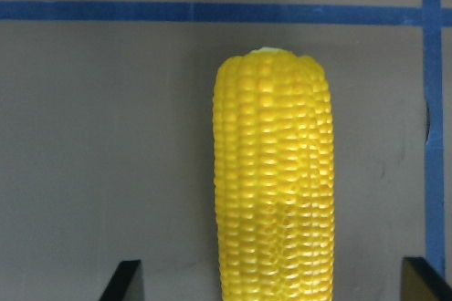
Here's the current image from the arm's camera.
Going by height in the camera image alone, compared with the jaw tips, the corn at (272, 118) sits higher.
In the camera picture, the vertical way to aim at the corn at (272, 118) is up.
